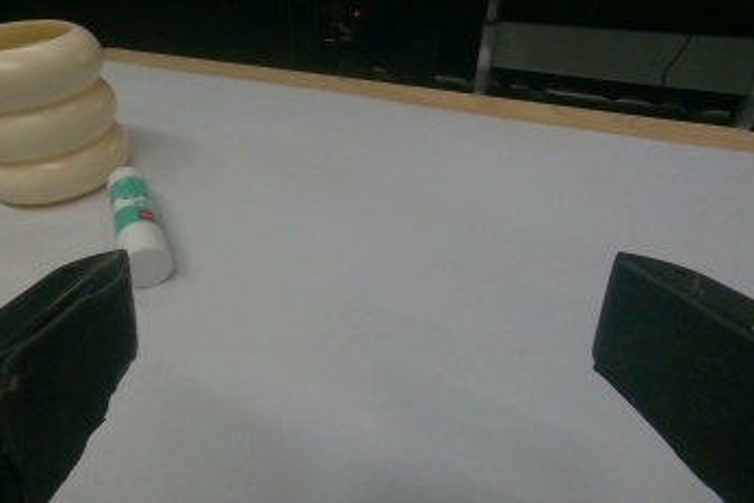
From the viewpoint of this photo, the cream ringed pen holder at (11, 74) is 26.2 centimeters away.
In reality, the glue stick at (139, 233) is 2.1 centimeters wide.
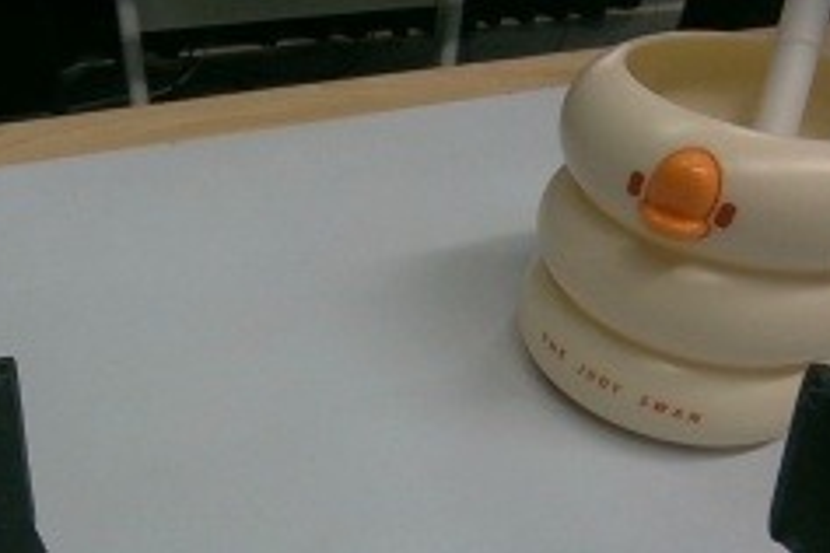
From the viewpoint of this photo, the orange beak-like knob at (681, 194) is 18.1 centimeters away.
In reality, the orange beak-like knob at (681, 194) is 1.6 centimeters wide.
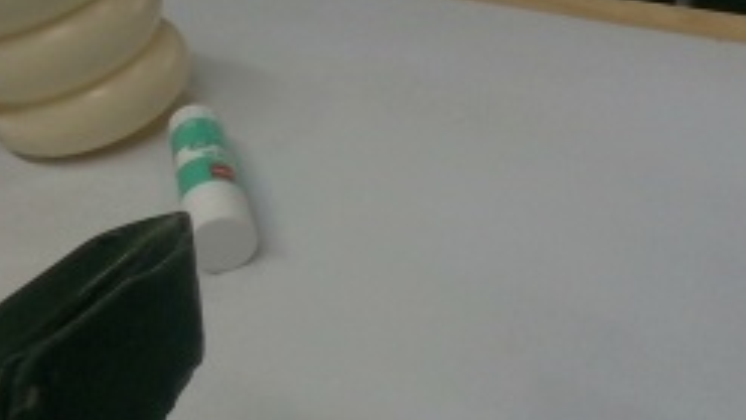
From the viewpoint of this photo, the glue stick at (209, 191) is 25.0 centimeters away.
